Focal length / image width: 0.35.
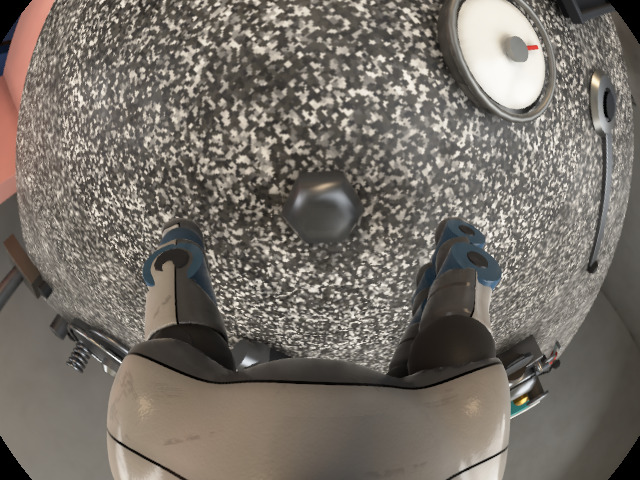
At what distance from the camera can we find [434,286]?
0.07 meters

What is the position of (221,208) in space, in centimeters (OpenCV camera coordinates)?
(-6.6, -2.1, 14.0)

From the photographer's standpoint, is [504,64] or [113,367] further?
[113,367]

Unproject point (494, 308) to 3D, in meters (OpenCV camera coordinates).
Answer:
(0.211, 0.083, 0.208)

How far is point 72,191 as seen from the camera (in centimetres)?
12.3

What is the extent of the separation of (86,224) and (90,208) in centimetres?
2.9

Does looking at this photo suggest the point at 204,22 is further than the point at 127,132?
No

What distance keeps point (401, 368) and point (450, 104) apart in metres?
0.14

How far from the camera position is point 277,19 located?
0.07 metres

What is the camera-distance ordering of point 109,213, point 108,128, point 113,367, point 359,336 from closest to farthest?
point 108,128 < point 109,213 < point 359,336 < point 113,367

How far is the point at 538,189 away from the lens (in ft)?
0.40

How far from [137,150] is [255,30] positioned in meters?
0.11

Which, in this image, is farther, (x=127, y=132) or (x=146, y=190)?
(x=146, y=190)

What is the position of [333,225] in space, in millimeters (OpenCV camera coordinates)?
(8, -8, 126)

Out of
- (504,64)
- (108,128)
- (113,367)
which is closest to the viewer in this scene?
(504,64)

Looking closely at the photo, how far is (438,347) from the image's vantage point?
44 millimetres

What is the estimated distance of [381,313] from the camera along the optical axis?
0.658 ft

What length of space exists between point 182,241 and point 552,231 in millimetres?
304

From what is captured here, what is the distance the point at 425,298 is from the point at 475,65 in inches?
4.93

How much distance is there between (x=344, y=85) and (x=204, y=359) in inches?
5.01

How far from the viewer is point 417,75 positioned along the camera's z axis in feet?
0.30

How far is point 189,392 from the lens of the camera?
0.100 feet

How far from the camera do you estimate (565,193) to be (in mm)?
120
